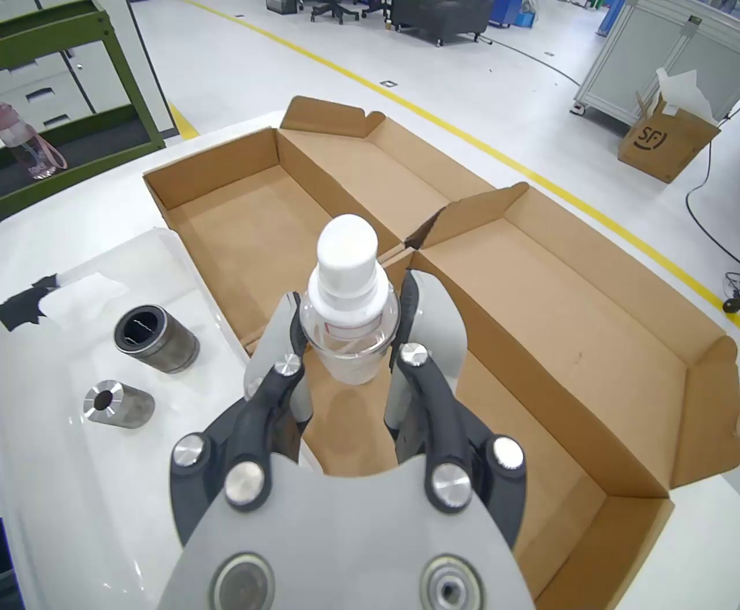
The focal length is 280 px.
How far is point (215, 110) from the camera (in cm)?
170.8
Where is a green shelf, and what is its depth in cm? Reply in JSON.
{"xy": [122, 75], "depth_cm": 61.4}
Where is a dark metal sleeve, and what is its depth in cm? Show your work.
Position in the image: (156, 341)
Edge pixels: (120, 319), (196, 357)
Apparent span = √((196 − 120)² + (357 − 319)²) = 85 px
True span ≈ 8.2 cm
Distance = focal length × true span / apparent span = 280 × 8.2 / 85 = 27.0 cm
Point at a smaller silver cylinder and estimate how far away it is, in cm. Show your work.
Position in the image: (118, 404)
Edge pixels: (85, 396), (153, 412)
Apparent span = √((153 − 85)² + (412 − 396)²) = 70 px
True span ≈ 6.0 cm
Distance = focal length × true span / apparent span = 280 × 6.0 / 70 = 24.0 cm
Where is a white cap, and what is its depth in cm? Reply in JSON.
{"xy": [347, 271], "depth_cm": 7.8}
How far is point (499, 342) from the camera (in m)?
0.282
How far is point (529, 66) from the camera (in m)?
2.463
